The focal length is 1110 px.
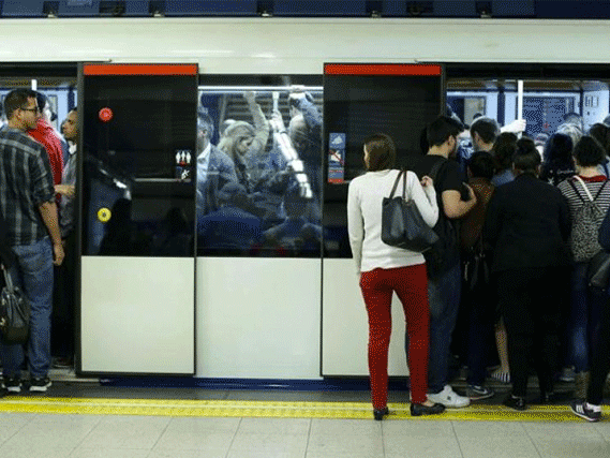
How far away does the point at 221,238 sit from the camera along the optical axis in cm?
650

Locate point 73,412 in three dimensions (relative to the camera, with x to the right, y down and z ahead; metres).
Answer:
(-1.24, 0.99, 5.95)

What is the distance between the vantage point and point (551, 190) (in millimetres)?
6051

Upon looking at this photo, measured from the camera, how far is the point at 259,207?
650 cm

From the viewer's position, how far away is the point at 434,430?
564 cm

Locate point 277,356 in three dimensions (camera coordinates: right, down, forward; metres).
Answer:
(-0.16, 0.74, 6.46)

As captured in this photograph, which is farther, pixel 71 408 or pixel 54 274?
pixel 54 274

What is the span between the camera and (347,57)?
21.2 ft

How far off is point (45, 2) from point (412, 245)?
272 centimetres

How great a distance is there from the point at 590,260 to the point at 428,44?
154cm

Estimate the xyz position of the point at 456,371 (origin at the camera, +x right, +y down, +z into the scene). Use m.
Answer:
(0.94, 0.88, 6.89)

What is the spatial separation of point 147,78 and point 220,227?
0.98 metres

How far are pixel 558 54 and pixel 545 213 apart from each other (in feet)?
3.40

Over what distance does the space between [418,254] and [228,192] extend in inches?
51.9

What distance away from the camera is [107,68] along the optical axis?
6.51m

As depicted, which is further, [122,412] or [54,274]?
[54,274]

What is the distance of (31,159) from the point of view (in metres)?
6.26

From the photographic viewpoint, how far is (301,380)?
256 inches

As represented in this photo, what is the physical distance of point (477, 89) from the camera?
7.50m

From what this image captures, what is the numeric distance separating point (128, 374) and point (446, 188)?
2.18m
